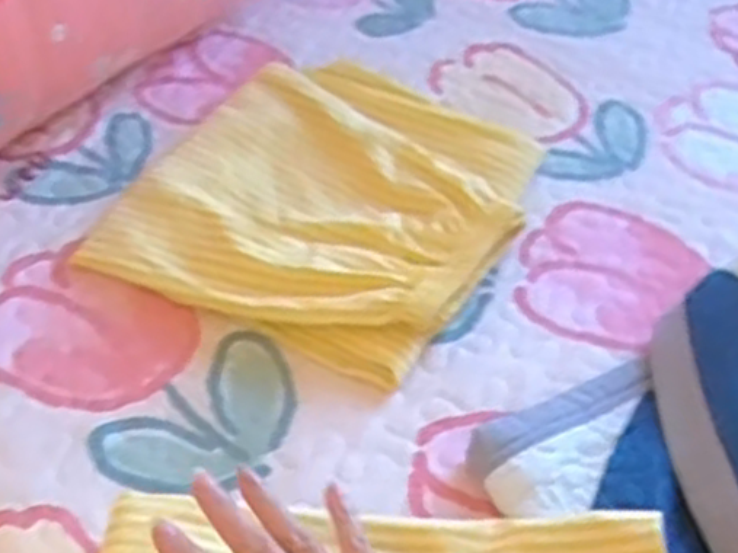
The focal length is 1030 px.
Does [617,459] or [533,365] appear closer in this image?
[617,459]

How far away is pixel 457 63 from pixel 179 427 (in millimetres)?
436

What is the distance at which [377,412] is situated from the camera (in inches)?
25.58

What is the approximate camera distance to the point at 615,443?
24.20 inches

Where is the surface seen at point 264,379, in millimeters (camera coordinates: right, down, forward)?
(-67, 65, 657)

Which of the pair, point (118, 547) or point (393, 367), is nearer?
point (118, 547)

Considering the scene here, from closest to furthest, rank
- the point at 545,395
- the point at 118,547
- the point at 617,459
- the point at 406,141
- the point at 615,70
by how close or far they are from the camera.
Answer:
the point at 118,547
the point at 617,459
the point at 545,395
the point at 406,141
the point at 615,70

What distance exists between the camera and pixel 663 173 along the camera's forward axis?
2.690 feet

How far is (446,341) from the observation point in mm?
697

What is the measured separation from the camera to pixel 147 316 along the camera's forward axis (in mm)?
684

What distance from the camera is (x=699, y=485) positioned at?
1.903 ft

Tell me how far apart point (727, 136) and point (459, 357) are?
0.329 m

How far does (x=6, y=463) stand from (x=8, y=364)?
78 mm

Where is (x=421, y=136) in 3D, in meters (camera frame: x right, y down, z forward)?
(0.040, -0.107, 0.790)

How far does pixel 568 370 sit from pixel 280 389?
189 mm

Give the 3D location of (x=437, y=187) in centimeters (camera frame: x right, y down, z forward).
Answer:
(4.9, -6.4, 74.3)

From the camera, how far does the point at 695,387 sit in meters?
0.614

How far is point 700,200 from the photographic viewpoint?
2.625ft

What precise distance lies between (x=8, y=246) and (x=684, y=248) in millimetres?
487

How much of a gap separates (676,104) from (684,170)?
82 millimetres

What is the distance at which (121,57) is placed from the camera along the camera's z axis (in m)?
0.770

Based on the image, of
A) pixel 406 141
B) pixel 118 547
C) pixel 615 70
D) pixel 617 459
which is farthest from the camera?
pixel 615 70

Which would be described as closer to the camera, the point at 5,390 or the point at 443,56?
the point at 5,390
